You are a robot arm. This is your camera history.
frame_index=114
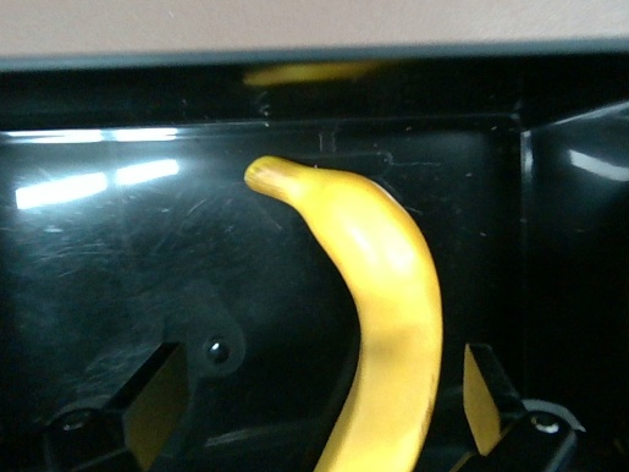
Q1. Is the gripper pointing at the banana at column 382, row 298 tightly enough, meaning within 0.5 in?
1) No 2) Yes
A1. 1) No

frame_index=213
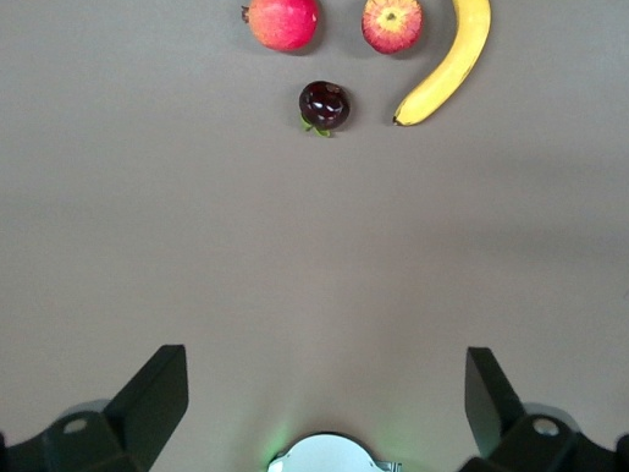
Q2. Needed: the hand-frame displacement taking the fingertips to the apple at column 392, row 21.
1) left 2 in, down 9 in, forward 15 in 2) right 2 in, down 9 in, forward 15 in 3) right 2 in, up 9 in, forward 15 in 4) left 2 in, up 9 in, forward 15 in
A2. 3) right 2 in, up 9 in, forward 15 in

